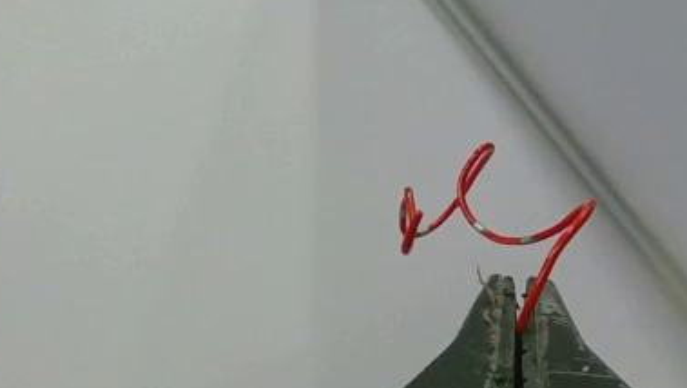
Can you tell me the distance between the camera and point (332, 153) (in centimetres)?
86.6

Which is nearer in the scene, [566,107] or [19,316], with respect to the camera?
[19,316]

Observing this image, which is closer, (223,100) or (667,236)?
(223,100)

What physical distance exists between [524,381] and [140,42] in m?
0.756

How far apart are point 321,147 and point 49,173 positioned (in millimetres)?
260

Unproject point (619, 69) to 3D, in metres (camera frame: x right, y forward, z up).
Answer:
(0.333, 0.910, 0.152)

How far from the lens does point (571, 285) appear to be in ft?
3.203

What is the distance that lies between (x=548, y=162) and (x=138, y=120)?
1.695 feet

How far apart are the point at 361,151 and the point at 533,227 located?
0.253 m

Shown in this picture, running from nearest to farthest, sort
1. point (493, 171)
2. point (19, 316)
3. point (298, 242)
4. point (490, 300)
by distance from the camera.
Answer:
1. point (490, 300)
2. point (19, 316)
3. point (298, 242)
4. point (493, 171)

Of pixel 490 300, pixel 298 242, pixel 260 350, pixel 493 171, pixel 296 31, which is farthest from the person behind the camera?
pixel 493 171

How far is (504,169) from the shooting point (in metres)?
0.979

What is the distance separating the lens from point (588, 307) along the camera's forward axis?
981mm

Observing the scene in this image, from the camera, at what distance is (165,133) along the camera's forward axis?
787 mm

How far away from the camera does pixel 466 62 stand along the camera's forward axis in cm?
100.2

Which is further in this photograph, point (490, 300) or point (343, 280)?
point (343, 280)

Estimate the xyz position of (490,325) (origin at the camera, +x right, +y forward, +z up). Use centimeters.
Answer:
(2.1, 11.3, -1.9)

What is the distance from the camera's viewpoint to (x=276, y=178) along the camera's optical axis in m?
0.826

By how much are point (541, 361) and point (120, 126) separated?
2.330 ft

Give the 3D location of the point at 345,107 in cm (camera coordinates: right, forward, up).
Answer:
(0.6, 89.2, 9.6)

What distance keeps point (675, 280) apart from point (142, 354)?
0.708 metres

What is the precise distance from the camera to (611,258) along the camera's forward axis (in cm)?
102.5

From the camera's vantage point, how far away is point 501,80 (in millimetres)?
1019
